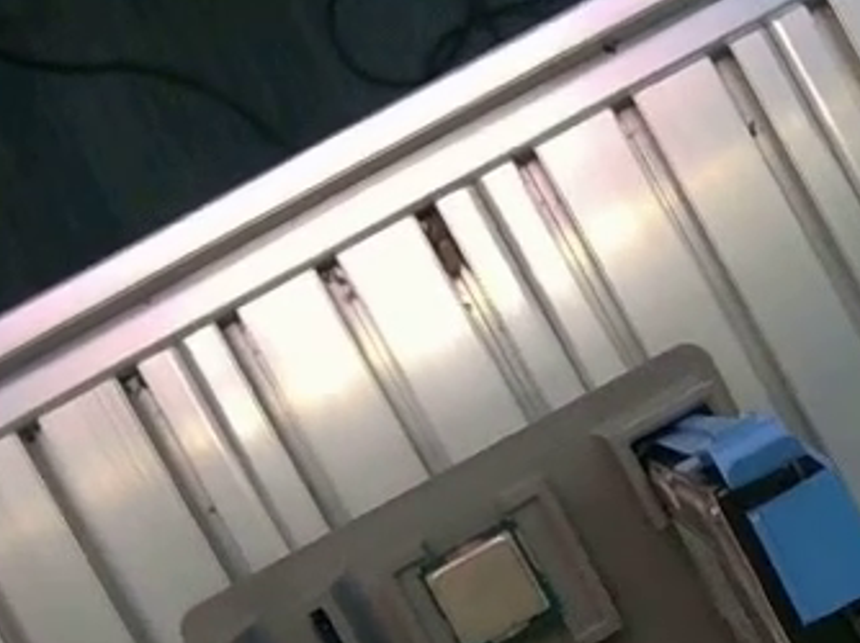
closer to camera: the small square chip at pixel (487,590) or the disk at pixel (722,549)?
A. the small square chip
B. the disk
B. the disk
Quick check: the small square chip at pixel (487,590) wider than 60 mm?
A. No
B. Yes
A. No
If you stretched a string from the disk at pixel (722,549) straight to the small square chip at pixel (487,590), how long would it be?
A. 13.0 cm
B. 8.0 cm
A. 13.0 cm
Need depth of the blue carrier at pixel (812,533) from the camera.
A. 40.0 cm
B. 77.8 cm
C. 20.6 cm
C. 20.6 cm
